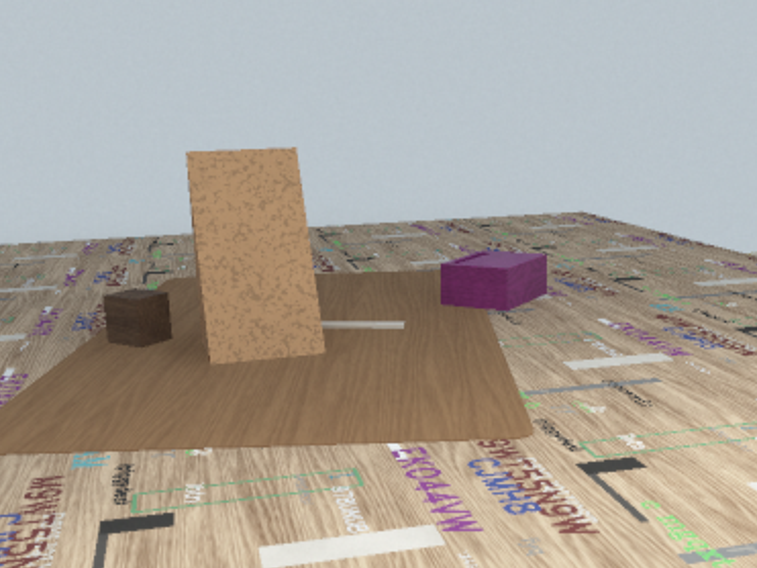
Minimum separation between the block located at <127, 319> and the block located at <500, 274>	294 millimeters
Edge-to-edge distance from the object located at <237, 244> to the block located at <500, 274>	175 millimeters
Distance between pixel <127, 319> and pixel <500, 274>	380 millimeters
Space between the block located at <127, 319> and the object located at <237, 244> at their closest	33 millimeters
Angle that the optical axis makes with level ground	11 degrees
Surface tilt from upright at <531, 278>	0 degrees
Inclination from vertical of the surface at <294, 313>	27 degrees
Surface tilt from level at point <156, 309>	90 degrees
